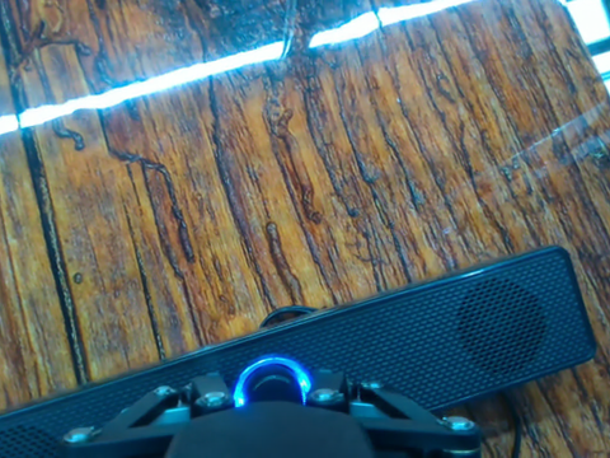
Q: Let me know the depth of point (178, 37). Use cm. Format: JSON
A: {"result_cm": 35.0}
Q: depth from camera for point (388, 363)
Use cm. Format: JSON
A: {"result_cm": 26.9}
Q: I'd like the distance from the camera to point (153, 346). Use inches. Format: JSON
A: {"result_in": 12.5}
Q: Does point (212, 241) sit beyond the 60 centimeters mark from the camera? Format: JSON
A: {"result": false}
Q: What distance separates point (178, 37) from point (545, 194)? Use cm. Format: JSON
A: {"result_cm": 24.4}
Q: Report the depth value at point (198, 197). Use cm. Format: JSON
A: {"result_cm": 33.4}
